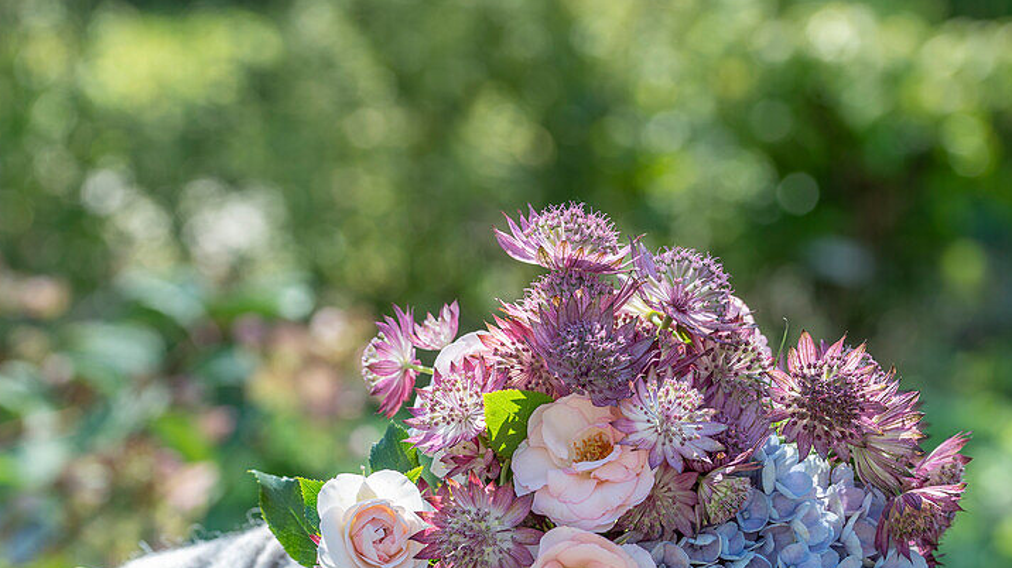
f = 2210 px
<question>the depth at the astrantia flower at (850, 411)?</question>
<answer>70.8 cm</answer>
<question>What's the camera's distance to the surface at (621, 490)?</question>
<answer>67.2 cm</answer>
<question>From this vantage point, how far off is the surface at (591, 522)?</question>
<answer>67.2 cm</answer>
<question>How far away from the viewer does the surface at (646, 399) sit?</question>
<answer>67.1 cm</answer>
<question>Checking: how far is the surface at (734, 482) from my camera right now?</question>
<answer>68.8 cm</answer>
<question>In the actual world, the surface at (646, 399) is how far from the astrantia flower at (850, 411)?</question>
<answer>7.8 cm</answer>
